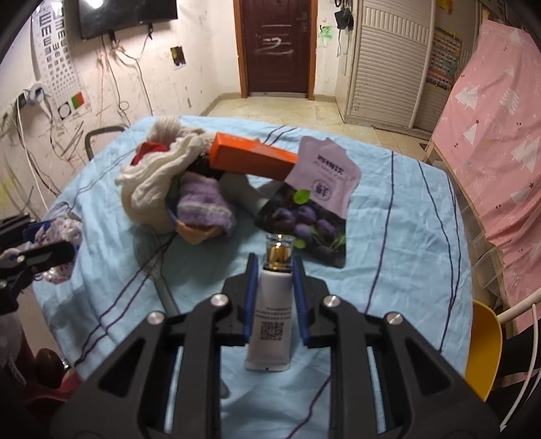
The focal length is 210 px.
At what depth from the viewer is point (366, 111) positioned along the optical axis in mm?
1720

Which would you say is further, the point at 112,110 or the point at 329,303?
the point at 112,110

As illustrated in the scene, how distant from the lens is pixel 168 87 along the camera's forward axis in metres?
1.283

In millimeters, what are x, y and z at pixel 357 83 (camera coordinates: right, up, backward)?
(758, 1176, -1513)

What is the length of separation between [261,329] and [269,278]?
31mm

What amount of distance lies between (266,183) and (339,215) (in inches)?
3.16

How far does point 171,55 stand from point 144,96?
1.663 feet

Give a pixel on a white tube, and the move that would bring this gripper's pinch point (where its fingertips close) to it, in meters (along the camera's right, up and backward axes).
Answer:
(271, 324), offset (-0.003, -0.027, 0.023)

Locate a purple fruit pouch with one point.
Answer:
[314, 203]

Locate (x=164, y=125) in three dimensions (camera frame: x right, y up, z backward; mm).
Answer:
(-129, 102, -203)

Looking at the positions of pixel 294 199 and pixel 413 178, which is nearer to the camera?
pixel 294 199

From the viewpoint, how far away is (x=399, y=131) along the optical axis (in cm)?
176.9

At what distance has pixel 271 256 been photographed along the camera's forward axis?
0.117m

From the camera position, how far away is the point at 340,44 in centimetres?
157.0

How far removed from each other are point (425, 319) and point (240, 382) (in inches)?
5.60

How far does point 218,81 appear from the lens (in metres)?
2.177

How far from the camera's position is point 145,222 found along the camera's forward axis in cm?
16.0

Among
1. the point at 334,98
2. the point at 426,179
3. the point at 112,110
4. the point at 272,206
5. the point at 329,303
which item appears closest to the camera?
the point at 329,303

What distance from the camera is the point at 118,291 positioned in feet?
0.431

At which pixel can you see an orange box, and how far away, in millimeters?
[250,157], 169 millimeters
